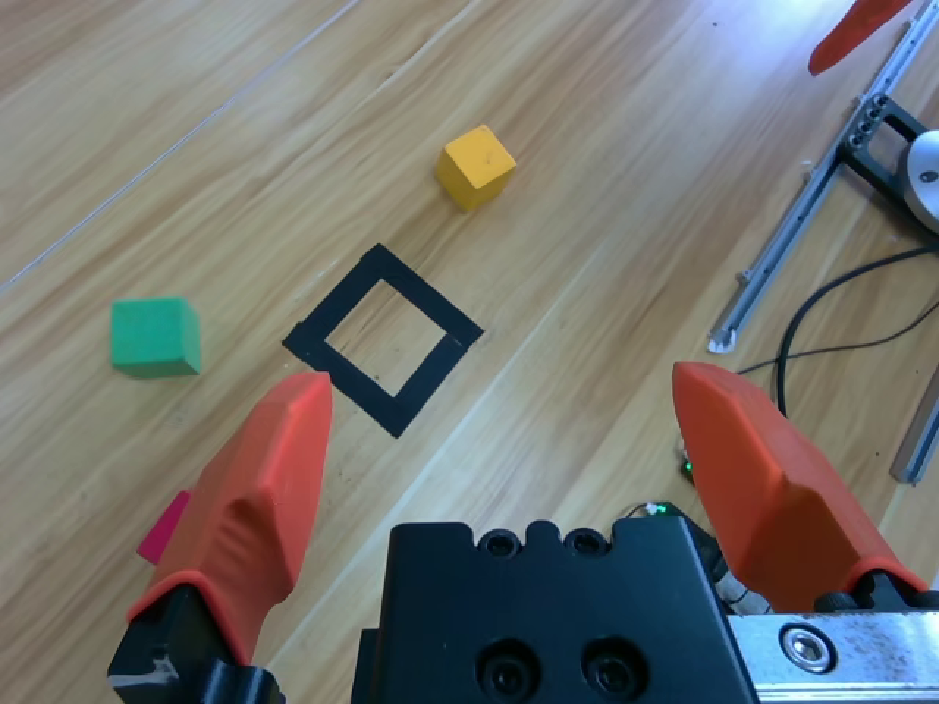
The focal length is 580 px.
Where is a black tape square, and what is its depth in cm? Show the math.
Position in the image: (379, 264)
Edge pixels: (330, 293), (440, 383)
Apparent size = √((440 - 330)² + (383 - 293)²) = 142 px
True size ≈ 10.1 cm
Depth = focal length · true size / apparent size = 580 · 10.1 / 142 = 41.3 cm
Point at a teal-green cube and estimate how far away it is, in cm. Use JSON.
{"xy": [154, 330], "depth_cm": 34.1}
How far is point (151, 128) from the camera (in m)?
0.411
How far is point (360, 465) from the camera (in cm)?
38.7
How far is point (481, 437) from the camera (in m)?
0.409
